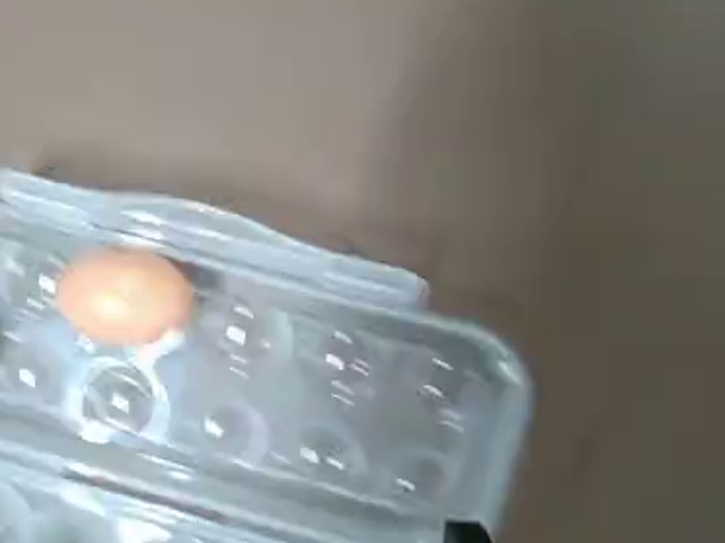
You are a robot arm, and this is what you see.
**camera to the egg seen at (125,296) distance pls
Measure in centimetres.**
Maybe 31.9 centimetres.

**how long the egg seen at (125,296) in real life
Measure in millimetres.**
It's 61 millimetres long.

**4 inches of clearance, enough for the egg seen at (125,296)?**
Yes

